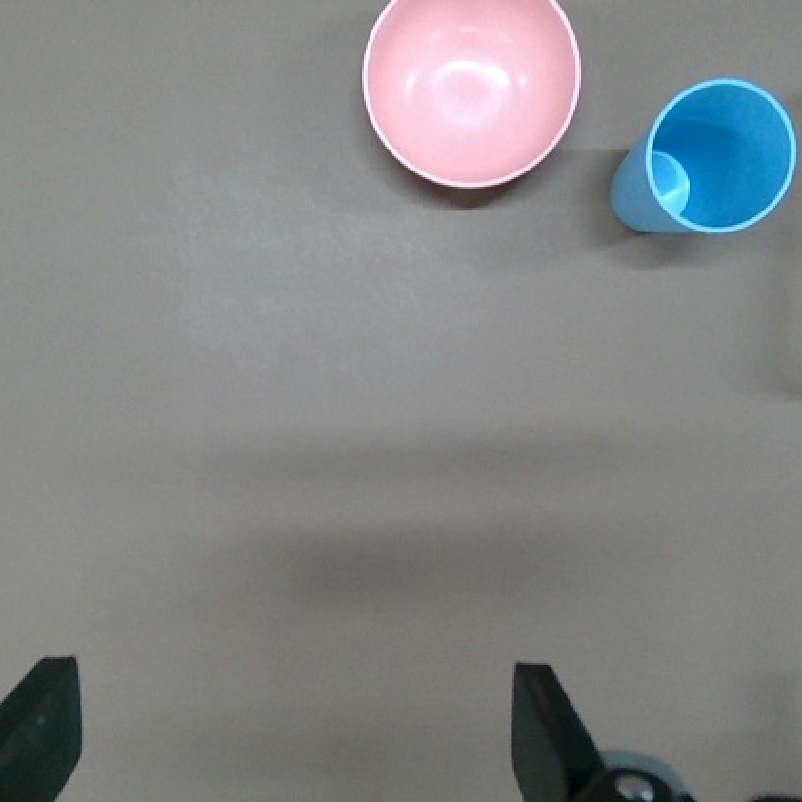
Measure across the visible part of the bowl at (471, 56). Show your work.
True span ≈ 13.5 cm
Edges: (362, 75), (580, 75)
Span in the image = 580 − 362 = 218 px
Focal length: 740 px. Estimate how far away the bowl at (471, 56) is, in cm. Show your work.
Depth = focal length × true span / span in the image = 740 × 13.5 / 218 = 45.8 cm
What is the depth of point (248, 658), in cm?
55.5
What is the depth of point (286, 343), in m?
0.528
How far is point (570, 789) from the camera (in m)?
0.113
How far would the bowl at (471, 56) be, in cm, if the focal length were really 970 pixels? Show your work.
Depth = focal length × true span / span in the image = 970 × 13.5 / 218 = 60.1 cm
